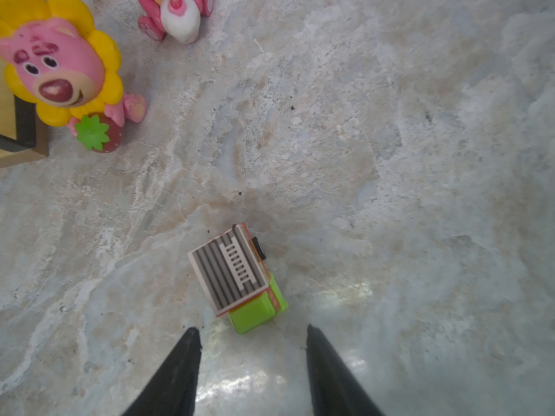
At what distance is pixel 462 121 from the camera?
0.478ft

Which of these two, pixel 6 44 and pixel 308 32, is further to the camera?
pixel 308 32

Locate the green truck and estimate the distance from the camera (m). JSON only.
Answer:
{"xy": [238, 277], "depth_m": 0.102}

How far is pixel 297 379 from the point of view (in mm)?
130

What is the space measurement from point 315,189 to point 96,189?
13.7cm

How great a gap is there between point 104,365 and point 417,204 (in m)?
0.20

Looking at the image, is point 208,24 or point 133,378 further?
point 208,24

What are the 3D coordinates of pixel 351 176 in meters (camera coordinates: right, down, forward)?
(0.042, -0.017, 0.142)

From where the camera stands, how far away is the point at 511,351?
0.441ft

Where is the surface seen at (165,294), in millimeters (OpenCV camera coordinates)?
(-67, 48, 133)

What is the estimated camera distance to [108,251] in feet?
0.44

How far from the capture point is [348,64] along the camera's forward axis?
14.8 centimetres

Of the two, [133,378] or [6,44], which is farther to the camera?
[133,378]

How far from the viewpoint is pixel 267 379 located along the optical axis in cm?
13.0

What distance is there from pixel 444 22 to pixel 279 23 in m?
0.10

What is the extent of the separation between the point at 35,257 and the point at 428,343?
9.28 inches

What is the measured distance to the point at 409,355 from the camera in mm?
133

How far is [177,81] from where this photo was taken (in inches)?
5.72
